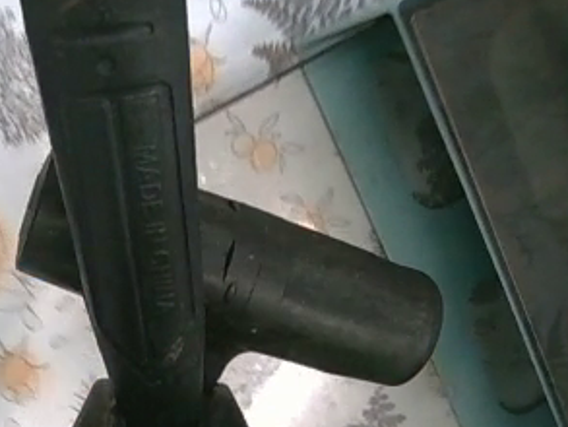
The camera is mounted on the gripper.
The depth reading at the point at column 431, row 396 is 35.4 cm.
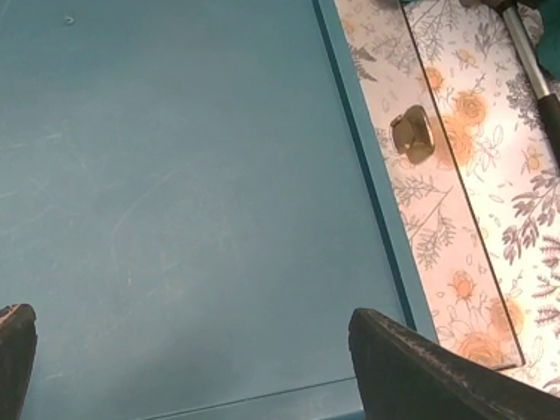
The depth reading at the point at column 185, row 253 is 19.7 cm.
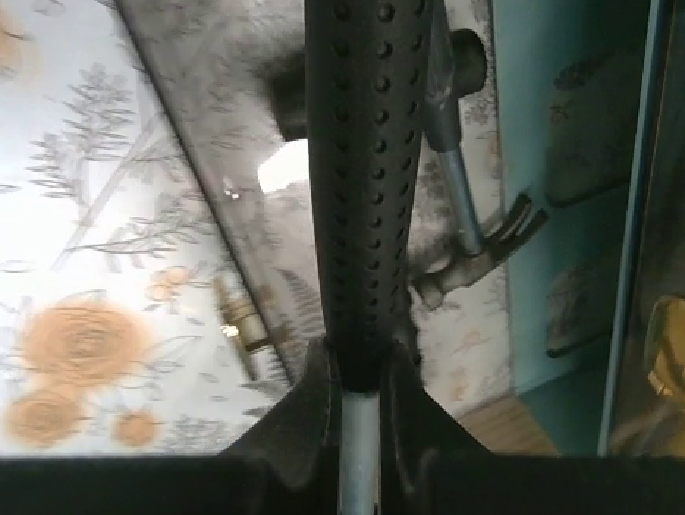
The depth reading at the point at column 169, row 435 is 27.6 cm.
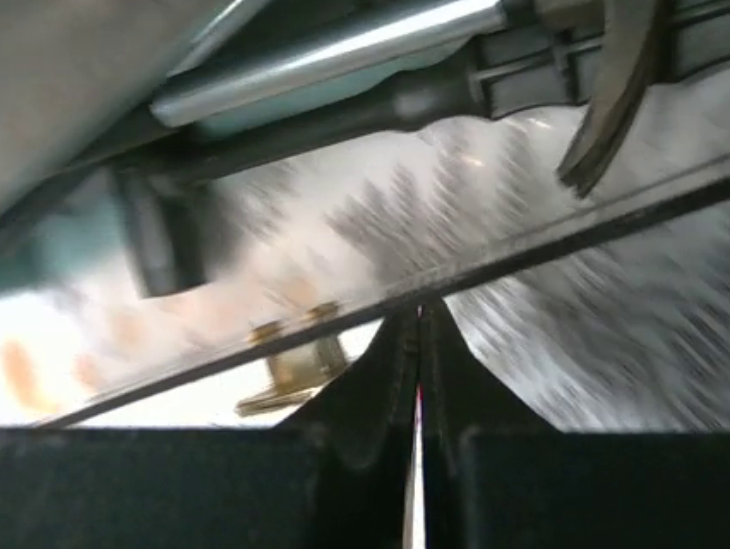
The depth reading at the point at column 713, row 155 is 13.7 cm.
